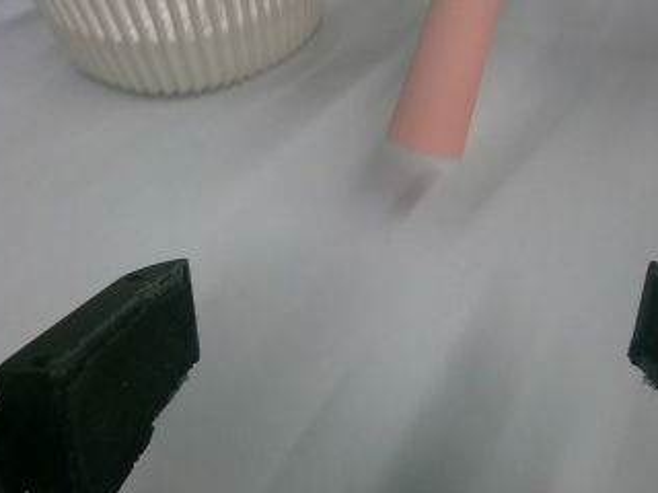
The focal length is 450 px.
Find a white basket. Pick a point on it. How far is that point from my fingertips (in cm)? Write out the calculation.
Where the fingertips would meet: pixel (412, 276), depth: about 11.4 cm
White basket: pixel (161, 46), depth: about 20.0 cm
Ahead = object depth - fingertip depth = 20.0 - 11.4 = 8.6 cm
Right of the fingertips: about -10.6 cm
Down from the fingertips: about -9.8 cm
Distance = sqrt(ahead^2 + right^2 + down^2) = sqrt(8.6^2 + (-10.6)^2 + (-9.8)^2) = 16.8 cm
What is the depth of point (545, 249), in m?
0.186
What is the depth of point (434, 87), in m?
0.157
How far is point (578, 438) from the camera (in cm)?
14.1
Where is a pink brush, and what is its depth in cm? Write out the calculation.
Position in the image: (430, 124)
Edge pixels: (411, 64), (479, 81)
Size in the image = sqrt((479 - 411)^2 + (81 - 64)^2) = 70 px
True size: about 2.5 cm
Depth = focal length * true size / size in the image = 450 * 2.5 / 70 = 16.1 cm
